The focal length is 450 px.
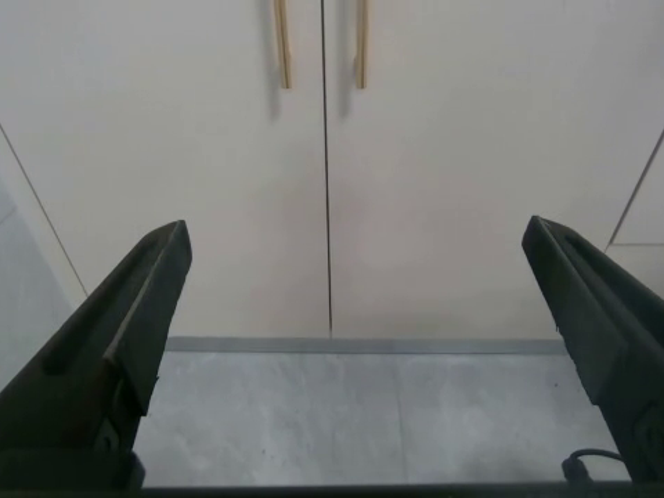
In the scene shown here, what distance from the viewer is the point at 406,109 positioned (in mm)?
528

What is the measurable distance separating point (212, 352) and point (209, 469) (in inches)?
9.32

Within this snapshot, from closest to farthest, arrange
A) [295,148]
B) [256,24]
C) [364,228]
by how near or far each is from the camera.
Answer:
1. [256,24]
2. [295,148]
3. [364,228]

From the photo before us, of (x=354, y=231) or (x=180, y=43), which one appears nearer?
(x=180, y=43)

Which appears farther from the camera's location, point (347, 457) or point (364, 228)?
point (347, 457)

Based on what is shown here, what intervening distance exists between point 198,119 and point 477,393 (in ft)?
2.162

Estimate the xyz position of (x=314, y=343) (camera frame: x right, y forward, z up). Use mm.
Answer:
(-34, 871, -183)

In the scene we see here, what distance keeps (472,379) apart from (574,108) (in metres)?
0.516

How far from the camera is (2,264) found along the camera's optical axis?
1.940 ft

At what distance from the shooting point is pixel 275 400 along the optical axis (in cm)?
81.3

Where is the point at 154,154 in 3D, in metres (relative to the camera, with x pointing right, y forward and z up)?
(-0.223, 0.562, 0.119)

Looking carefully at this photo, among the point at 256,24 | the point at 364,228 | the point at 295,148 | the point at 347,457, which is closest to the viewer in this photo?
the point at 256,24

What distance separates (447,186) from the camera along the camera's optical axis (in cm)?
59.3

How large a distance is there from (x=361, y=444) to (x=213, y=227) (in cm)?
43.3

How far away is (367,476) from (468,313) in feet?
1.013

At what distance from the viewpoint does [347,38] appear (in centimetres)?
47.8

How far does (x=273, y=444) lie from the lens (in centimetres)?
74.9

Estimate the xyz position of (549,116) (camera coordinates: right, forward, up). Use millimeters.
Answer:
(256, 532, 155)

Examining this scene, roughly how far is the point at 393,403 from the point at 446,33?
602 mm

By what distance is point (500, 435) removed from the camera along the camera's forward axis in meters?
0.754

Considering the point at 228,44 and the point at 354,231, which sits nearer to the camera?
the point at 228,44

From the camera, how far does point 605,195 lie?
602 mm

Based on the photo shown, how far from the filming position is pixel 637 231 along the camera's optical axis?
641 mm
